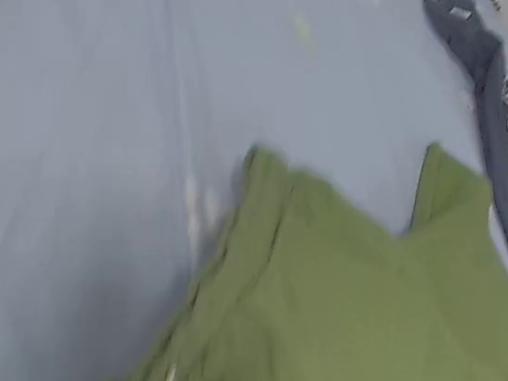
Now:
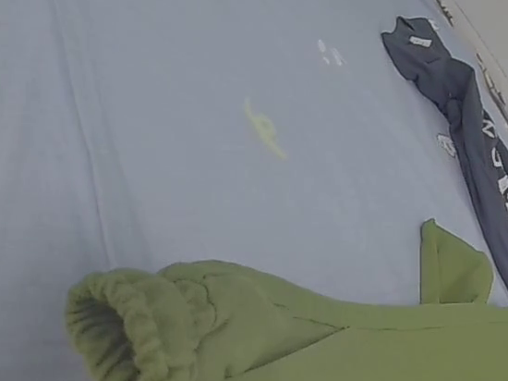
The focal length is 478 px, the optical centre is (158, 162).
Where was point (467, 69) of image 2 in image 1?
[497, 41]
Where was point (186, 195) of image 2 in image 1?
[236, 45]
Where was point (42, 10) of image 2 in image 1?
out of view
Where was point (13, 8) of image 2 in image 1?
out of view
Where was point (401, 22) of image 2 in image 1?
out of view
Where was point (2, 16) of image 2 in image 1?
out of view
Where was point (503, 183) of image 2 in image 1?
out of view
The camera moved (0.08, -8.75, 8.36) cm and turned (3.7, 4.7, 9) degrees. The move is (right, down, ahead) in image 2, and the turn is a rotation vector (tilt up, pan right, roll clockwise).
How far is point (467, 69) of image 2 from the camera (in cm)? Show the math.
Match in image 1: (497, 41)
Lens distortion: too large to triangulate
Depth by eye: about 59.2 cm
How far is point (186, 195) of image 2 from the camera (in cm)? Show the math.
Match in image 1: (236, 45)
Lens distortion: small
With the camera's turn undone = (236, 45) rotated by (-3.7, -4.7, -9) degrees = (179, 71)
Shift in y = 71 - 195 = -124 px
Pixels from centre = 71 - 162 = -91 px
Depth = (focal length * move down - pixels from centre * move ahead) / shift = (478 * (-8.75) - (-91) * 8.36) / (-124) = (-4182.5 - (-760.76)) / (-124) = -3421.74 / (-124) = 27.6 cm
